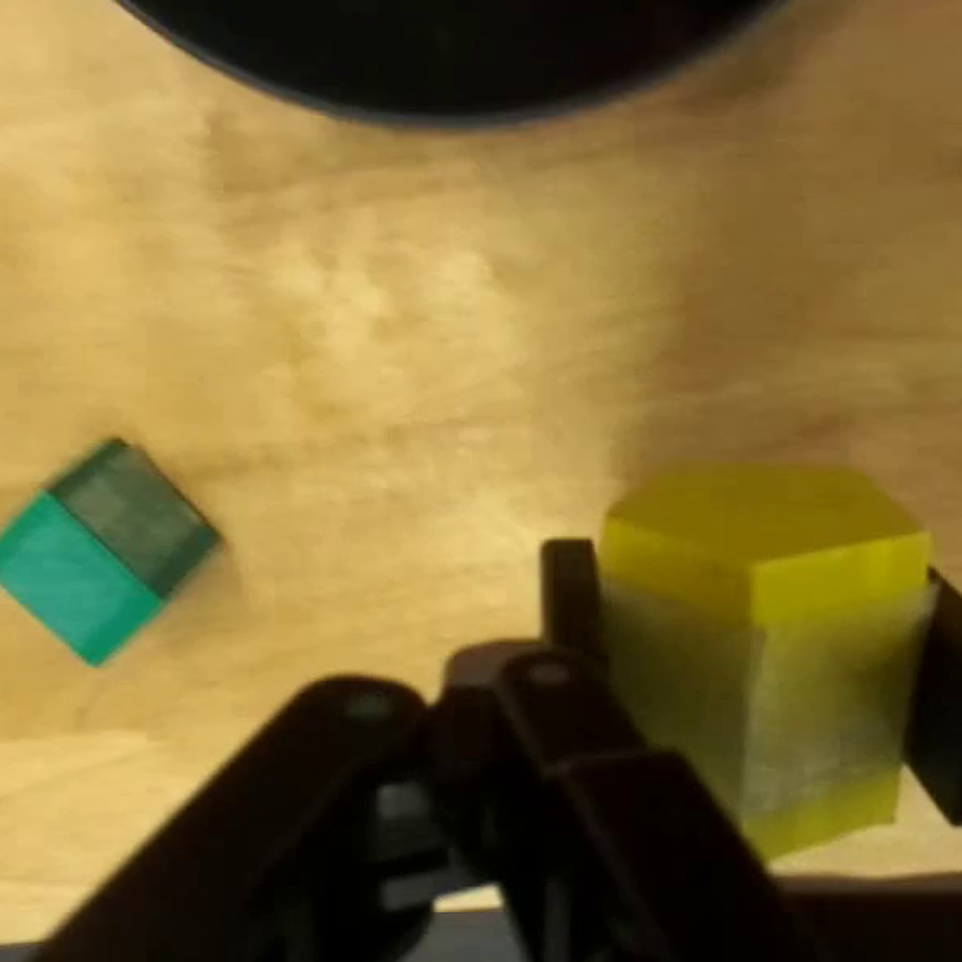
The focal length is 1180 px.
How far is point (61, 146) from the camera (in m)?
0.270
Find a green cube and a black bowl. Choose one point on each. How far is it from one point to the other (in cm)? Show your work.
Green cube: pixel (92, 556), depth ≈ 26.4 cm
Black bowl: pixel (448, 29), depth ≈ 23.2 cm
Offset across the image ≈ 13.3 cm
Depth offset = 26.4 - 23.2 = 3.2 cm
Total distance = √(offset across the image² + depth offset²) = √(13.3² + 3.2²) = 13.7 cm
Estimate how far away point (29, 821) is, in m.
0.347
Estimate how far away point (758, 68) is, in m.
0.251
